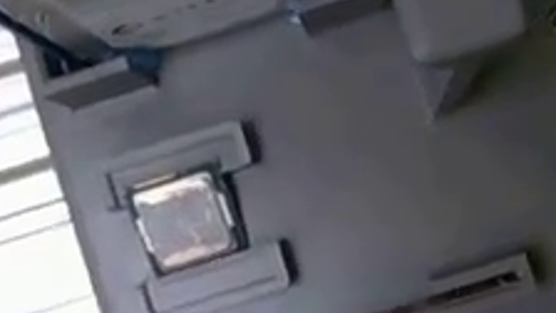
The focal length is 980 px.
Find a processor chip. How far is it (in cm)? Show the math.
Position in the image: (184, 219)
Edges: (141, 235), (233, 204)
Size in the image = √((233 - 141)² + (235 - 204)²) = 97 px
Physical size ≈ 3.6 cm
Distance from the camera = focal length · physical size / size in the image = 980 · 3.6 / 97 = 36.4 cm
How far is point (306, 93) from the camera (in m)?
0.369
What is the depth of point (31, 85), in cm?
37.3
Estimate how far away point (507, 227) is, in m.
0.367
